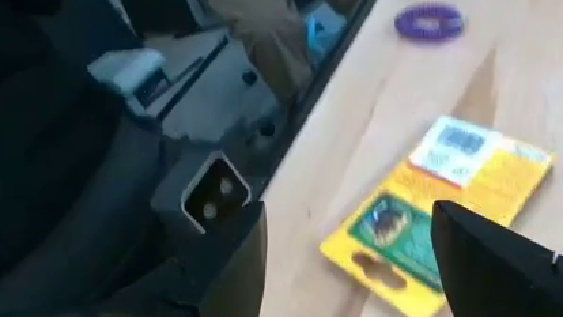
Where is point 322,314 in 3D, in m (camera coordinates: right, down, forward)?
(0.022, 0.081, 0.228)

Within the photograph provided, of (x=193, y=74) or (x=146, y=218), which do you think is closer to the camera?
(x=146, y=218)

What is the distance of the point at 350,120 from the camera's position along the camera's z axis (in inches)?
12.62

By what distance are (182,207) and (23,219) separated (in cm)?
38.6

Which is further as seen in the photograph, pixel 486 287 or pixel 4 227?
pixel 4 227

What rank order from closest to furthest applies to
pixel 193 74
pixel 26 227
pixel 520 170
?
pixel 520 170, pixel 26 227, pixel 193 74

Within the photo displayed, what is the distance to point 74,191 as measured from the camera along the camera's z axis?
0.583 meters

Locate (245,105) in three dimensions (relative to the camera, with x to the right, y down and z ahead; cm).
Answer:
(-14.5, -22.1, 182.4)

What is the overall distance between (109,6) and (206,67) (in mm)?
543

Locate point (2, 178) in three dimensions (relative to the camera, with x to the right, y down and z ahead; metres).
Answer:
(-0.326, 0.023, 0.536)

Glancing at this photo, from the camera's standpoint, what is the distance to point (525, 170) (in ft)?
0.731

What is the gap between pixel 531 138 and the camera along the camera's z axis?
247mm

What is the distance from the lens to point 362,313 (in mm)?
220

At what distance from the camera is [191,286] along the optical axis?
65mm

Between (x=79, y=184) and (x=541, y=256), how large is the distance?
60.4 cm

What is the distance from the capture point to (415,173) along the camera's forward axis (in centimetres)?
25.1

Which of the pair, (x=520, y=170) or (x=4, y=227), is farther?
(x=4, y=227)

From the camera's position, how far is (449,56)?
32.5 cm

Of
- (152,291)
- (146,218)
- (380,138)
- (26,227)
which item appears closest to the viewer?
(152,291)

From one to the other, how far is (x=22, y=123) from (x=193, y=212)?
1.360 feet

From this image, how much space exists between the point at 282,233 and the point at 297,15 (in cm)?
94.9

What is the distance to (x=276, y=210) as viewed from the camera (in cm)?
29.0

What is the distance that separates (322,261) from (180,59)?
224.4cm
